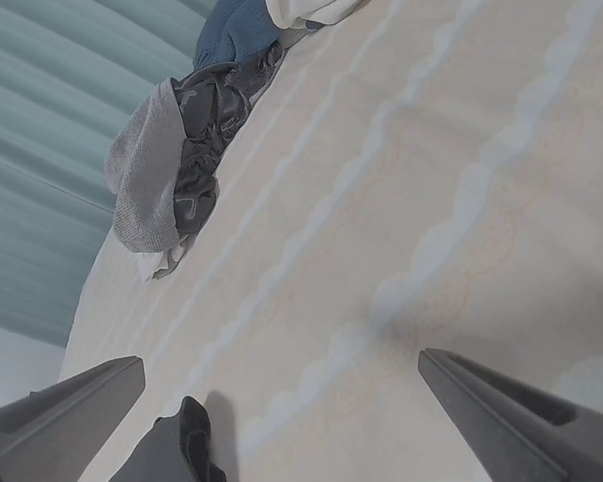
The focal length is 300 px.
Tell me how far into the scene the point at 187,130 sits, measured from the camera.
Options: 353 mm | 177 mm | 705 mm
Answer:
353 mm
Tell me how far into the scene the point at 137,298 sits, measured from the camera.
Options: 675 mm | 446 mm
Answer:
446 mm
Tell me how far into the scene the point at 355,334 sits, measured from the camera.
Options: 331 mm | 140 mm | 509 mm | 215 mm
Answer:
140 mm
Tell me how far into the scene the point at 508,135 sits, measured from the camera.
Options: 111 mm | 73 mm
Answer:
111 mm
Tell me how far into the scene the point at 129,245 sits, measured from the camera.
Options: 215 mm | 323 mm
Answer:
323 mm
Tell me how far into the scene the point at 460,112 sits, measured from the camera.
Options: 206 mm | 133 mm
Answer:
133 mm
